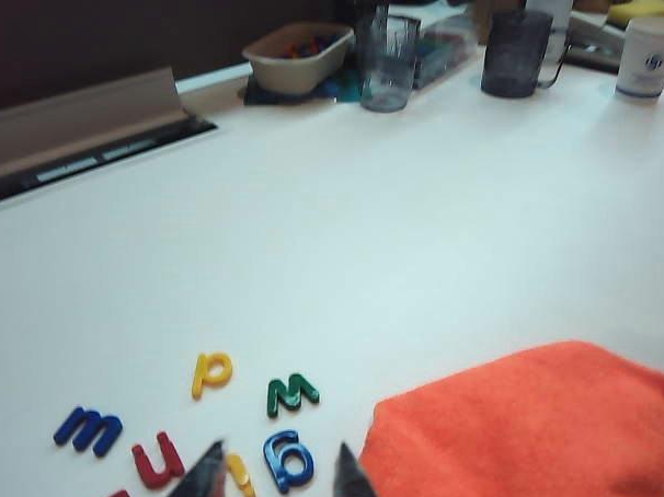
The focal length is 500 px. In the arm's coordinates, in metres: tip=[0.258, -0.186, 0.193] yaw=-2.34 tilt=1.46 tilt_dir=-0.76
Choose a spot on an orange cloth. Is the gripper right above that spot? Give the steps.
Orange cloth: at (516, 438)
Where the gripper would land: below the picture
Offset right in the picture: about 0.093 m
Offset up in the picture: about 0.105 m
Picture right, in the arm's axes = (cos(yaw), sin(yaw)) = (cos(-2.34), sin(-2.34)) = (-0.696, -0.718)
Picture up, in the arm's axes = (-sin(yaw), cos(yaw)) = (0.718, -0.696)
Move = offset right * picture right + offset up * picture up = 0.093 * (-0.696, -0.718) + 0.105 * (0.718, -0.696) = (0.011, -0.140) m
Target = tip + move = (0.258, -0.186) + (0.011, -0.140) = (0.269, -0.326) m
Length of the move = sqrt(0.011^2 + (-0.140)^2) = 0.140 m
Lined up (within 0.02 m)? 0.140 >= 0.02, so no
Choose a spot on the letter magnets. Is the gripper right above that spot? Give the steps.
Letter magnets: at (210, 371)
Where the gripper would land: below the picture
Offset right in the picture: about -0.081 m
Offset up in the picture: about 0.165 m
Picture right, in the arm's axes = (cos(yaw), sin(yaw)) = (cos(-2.34), sin(-2.34)) = (-0.696, -0.718)
Picture up, in the arm's axes = (-sin(yaw), cos(yaw)) = (0.718, -0.696)
Move = offset right * picture right + offset up * picture up = -0.081 * (-0.696, -0.718) + 0.165 * (0.718, -0.696) = (0.175, -0.057) m
Target = tip + move = (0.258, -0.186) + (0.175, -0.057) = (0.433, -0.243) m
Length of the move = sqrt(0.175^2 + (-0.057)^2) = 0.184 m
Lined up (within 0.02 m)? 0.184 >= 0.02, so no
